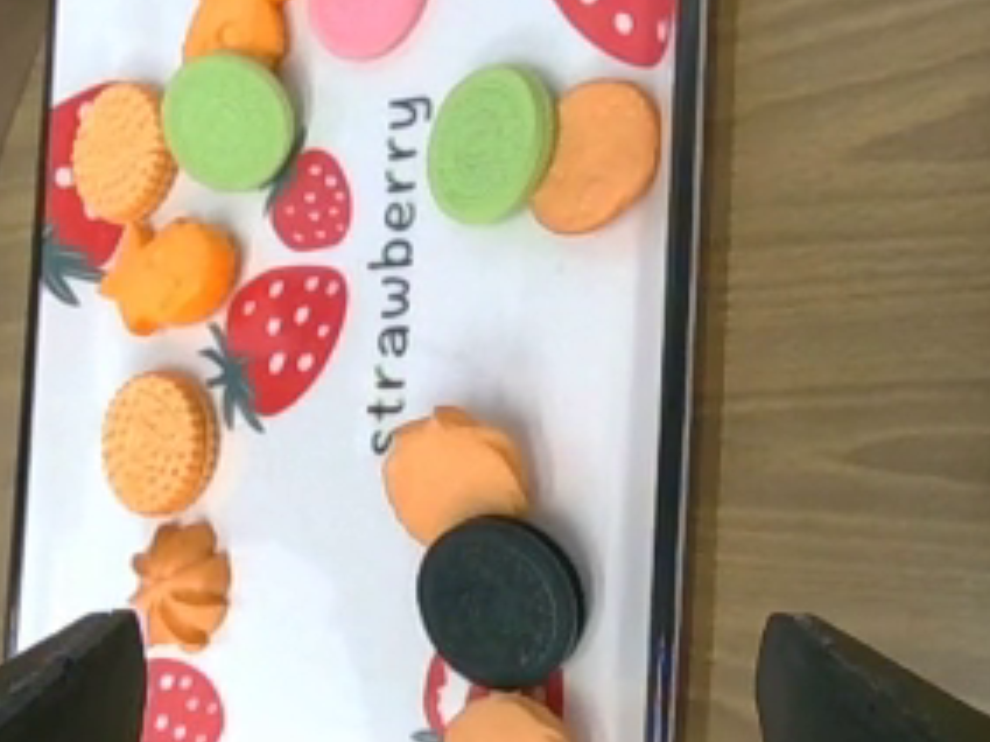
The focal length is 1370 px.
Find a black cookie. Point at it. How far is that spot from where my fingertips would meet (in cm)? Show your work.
Where the fingertips would meet: at (442, 584), depth ≈ 14.9 cm
Black cookie: at (505, 596), depth ≈ 35.3 cm
Forward = object depth − fingertip depth = 35.3 − 14.9 = 20.4 cm
Right of the fingertips ≈ 1.5 cm
Down from the fingertips ≈ 2.6 cm
Distance = √(forward² + right² + down²) = √(20.4² + 1.5² + 2.6²) = 20.6 cm
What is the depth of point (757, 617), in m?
0.335
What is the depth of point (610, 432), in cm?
35.8
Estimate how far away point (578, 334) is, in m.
0.367
